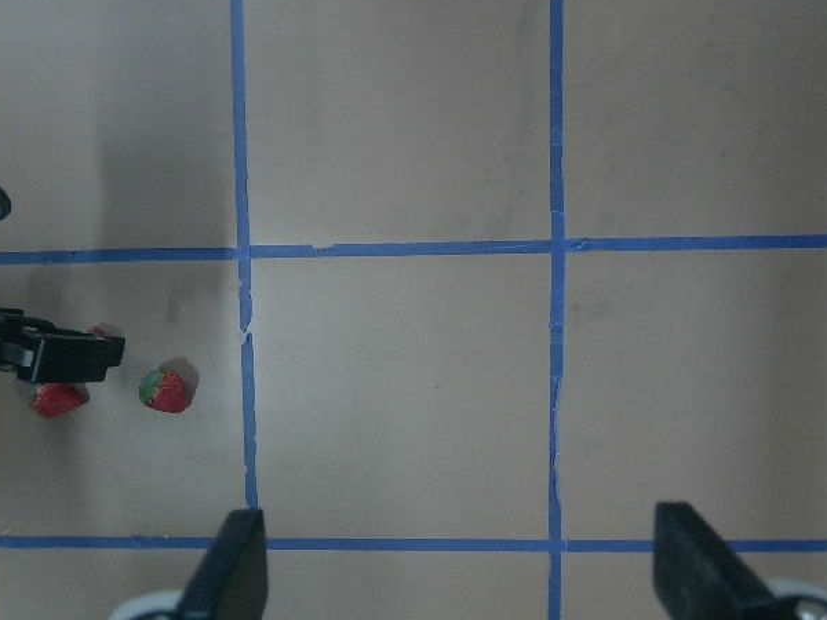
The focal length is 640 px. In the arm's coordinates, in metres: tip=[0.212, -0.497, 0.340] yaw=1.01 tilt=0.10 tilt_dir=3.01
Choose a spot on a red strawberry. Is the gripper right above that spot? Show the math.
Red strawberry: pixel (164, 393)
Going straight down, the gripper lands at: (445, 359)
Error right in the picture ≈ -0.212 m
Error up in the picture ≈ -0.018 m
Picture right, in the arm's axes = (cos(yaw), sin(yaw)) = (cos(1.01), sin(1.01)) = (0.532, 0.847)
Picture up, in the arm's axes = (-sin(yaw), cos(yaw)) = (-0.847, 0.532)
Move = error right × picture right + error up × picture up = -0.212 × (0.532, 0.847) + (-0.018) × (-0.847, 0.532) = (-0.098, -0.189) m
Target = tip + move = (0.212, -0.497) + (-0.098, -0.189) = (0.114, -0.686) m
Length of the move = √((-0.098)² + (-0.189)²) = 0.213 m
Lined up (within 0.02 m)? 0.213 ≥ 0.02, so no
